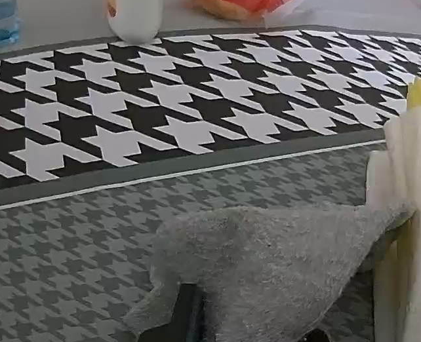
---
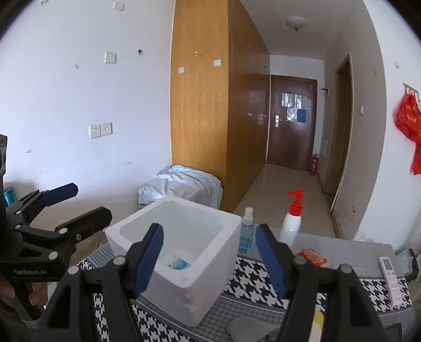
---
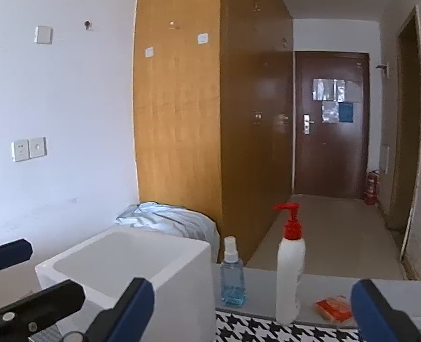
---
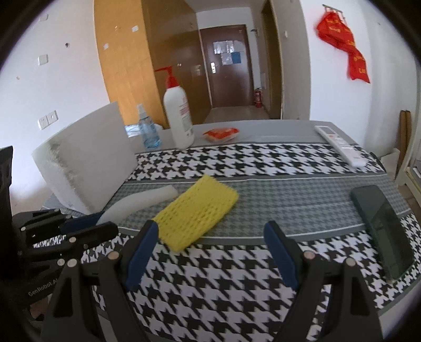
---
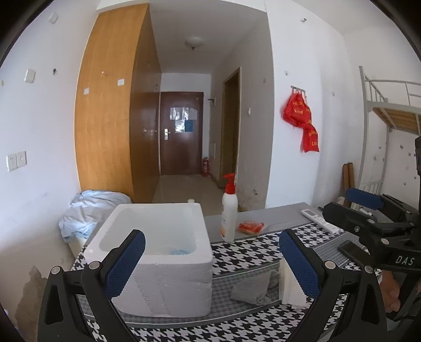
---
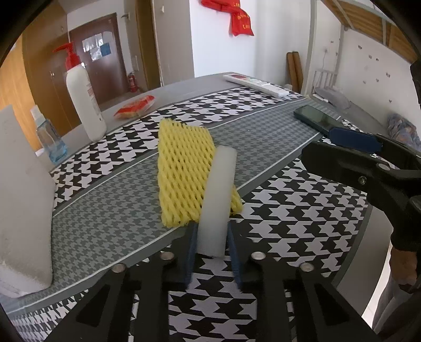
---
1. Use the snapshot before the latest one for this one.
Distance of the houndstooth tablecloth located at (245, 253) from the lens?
It's about 16.0 inches away.
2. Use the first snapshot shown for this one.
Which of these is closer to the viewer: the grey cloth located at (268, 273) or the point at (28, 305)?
the grey cloth located at (268, 273)
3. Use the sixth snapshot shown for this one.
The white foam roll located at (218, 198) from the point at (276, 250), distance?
Around 2.6 inches, point to point.
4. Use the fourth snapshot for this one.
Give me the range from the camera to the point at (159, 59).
45.9 inches.
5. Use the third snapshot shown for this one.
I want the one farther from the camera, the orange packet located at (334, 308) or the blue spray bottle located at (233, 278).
The blue spray bottle is further away.
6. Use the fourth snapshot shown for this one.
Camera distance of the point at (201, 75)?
Depth: 107.7 inches.
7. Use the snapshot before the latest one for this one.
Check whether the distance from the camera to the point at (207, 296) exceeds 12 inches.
No.
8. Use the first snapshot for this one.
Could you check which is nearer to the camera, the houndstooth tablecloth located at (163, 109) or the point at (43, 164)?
It looks like the point at (43, 164) is nearer.
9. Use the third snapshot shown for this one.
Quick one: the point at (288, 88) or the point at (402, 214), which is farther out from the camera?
That would be the point at (288, 88).
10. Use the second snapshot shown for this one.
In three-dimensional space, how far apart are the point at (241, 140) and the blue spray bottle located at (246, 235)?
~58.7 inches
